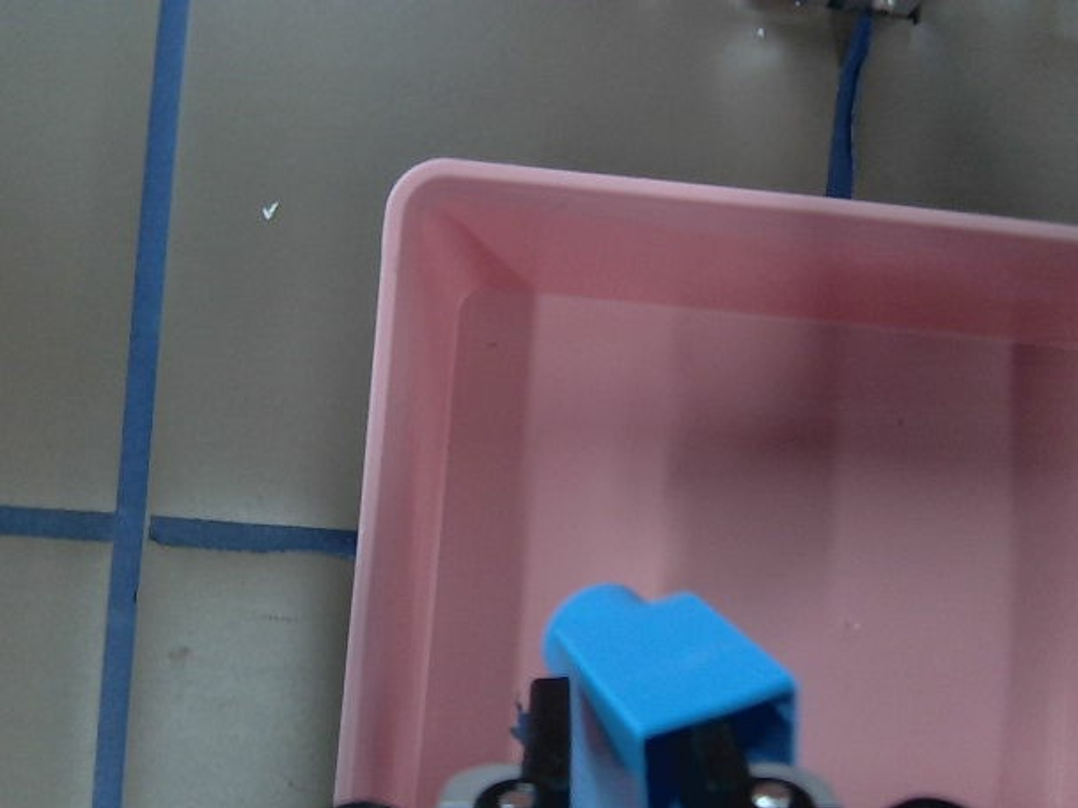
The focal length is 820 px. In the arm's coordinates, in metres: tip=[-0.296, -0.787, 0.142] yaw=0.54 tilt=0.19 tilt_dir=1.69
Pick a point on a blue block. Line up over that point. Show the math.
Blue block: pixel (660, 668)
Where the gripper would land: (635, 723)
Offset right in the picture ≈ 0.006 m
Offset up in the picture ≈ 0.008 m
Picture right, in the arm's axes = (cos(yaw), sin(yaw)) = (cos(0.54), sin(0.54)) = (0.858, 0.514)
Picture up, in the arm's axes = (-sin(yaw), cos(yaw)) = (-0.514, 0.858)
Move = offset right * picture right + offset up * picture up = 0.006 * (0.858, 0.514) + 0.008 * (-0.514, 0.858) = (0.001, 0.010) m
New position = tip + move = (-0.296, -0.787) + (0.001, 0.010) = (-0.295, -0.777) m
Length of the move = sqrt(0.001^2 + 0.010^2) = 0.010 m
Already lined up (within 0.02 m)? 0.010 < 0.02, so yes
